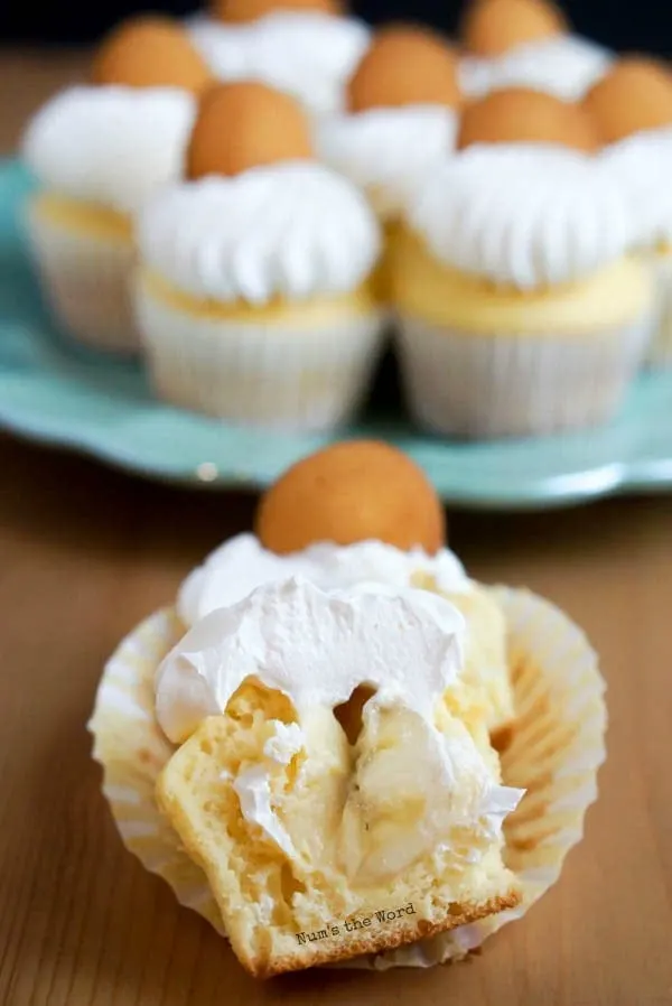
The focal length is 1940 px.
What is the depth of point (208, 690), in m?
0.361
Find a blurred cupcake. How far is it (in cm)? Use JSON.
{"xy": [519, 278], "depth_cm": 53.7}
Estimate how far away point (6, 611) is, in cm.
48.9
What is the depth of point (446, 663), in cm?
36.4
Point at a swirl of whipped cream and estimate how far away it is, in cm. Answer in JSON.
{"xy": [313, 651], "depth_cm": 36.3}
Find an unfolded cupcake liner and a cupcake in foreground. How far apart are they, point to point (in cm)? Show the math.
Unfolded cupcake liner: at (528, 762), depth ≈ 39.8 cm
Cupcake in foreground: at (350, 743), depth ≈ 36.8 cm
Gap in the image plane ≈ 3.8 cm
Depth gap = 39.8 - 36.8 = 3.0 cm
Total distance = √(gap in the image plane² + depth gap²) = √(3.8² + 3.0²) = 4.8 cm
